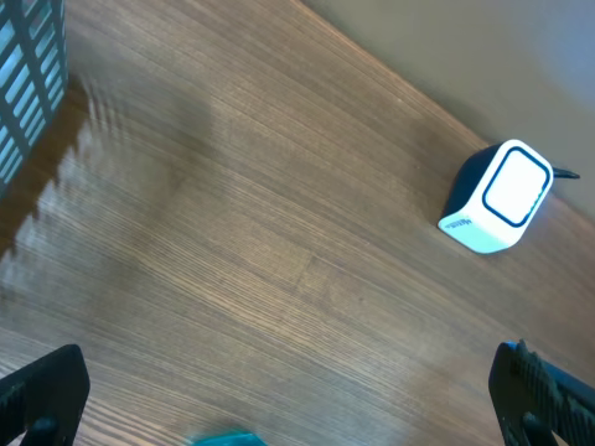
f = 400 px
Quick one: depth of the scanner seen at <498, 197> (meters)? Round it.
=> 0.48 meters from the camera.
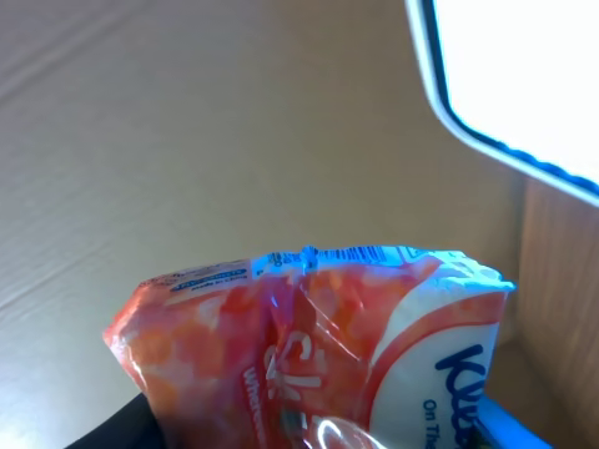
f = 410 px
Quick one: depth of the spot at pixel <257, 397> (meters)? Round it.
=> 0.07 meters from the camera.
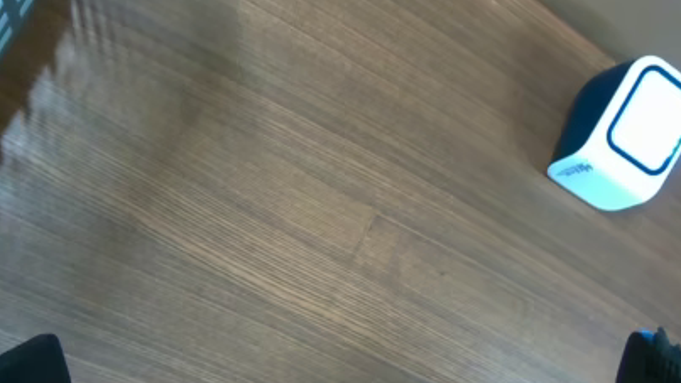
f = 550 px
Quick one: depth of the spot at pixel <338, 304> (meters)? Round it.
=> 0.44 meters from the camera.
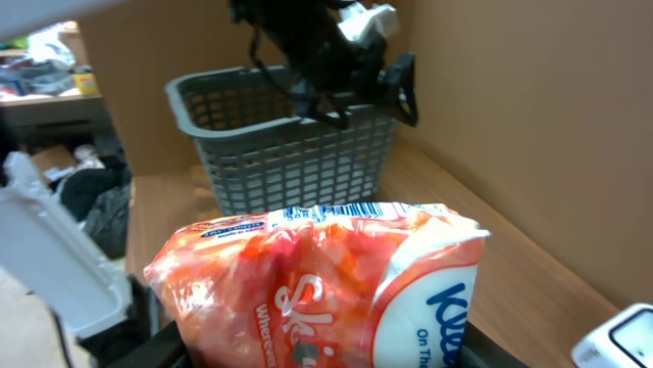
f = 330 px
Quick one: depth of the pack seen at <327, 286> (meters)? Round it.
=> 0.07 meters from the camera.
